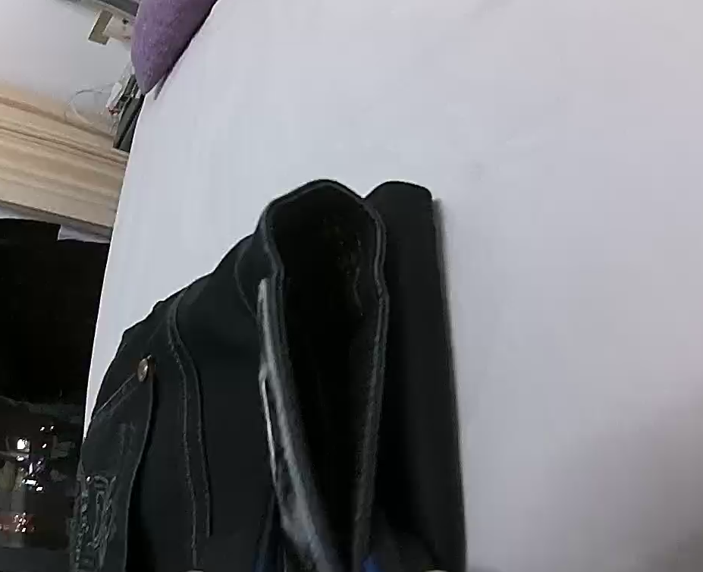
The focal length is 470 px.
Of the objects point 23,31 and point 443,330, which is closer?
point 443,330

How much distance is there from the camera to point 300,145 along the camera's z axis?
25.5 centimetres

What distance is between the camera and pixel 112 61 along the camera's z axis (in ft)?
5.92

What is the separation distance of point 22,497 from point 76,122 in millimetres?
1845

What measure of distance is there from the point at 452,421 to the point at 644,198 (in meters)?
0.08

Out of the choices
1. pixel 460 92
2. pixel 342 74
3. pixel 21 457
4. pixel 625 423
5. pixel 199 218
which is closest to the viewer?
pixel 625 423

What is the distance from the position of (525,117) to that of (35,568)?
5.224ft

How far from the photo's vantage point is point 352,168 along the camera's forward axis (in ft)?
0.68

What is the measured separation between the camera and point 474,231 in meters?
0.14

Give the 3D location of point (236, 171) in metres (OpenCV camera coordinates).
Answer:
(-0.080, -0.083, 0.321)

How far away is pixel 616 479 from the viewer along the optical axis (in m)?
0.09

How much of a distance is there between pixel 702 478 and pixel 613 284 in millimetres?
51

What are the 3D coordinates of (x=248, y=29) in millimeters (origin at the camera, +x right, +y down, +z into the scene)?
(-106, -290, 456)

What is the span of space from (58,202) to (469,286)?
73.56 inches

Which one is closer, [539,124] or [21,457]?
[539,124]

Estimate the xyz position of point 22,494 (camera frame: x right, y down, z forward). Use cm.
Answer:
(-165.1, 96.9, 173.7)

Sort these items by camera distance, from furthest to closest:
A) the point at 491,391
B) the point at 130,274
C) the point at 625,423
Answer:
the point at 130,274 → the point at 491,391 → the point at 625,423

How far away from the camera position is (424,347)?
0.13m

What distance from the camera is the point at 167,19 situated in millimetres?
743

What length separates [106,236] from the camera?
163.8cm

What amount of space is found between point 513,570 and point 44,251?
139.1 centimetres

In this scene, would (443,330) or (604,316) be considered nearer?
(604,316)

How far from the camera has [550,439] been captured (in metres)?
0.10
